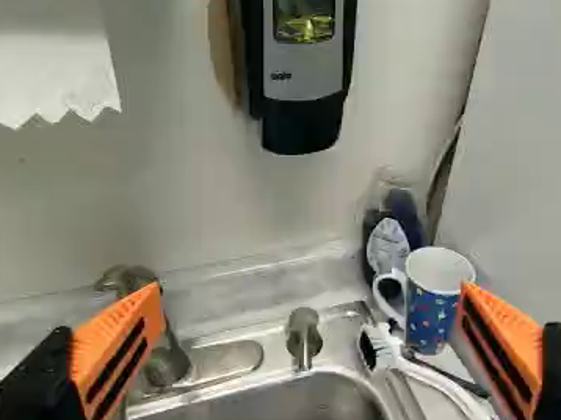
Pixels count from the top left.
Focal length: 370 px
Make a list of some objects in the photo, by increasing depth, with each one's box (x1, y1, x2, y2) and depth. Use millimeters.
blue and white mug: [373, 246, 475, 354], 479 mm
metal faucet: [287, 307, 323, 371], 536 mm

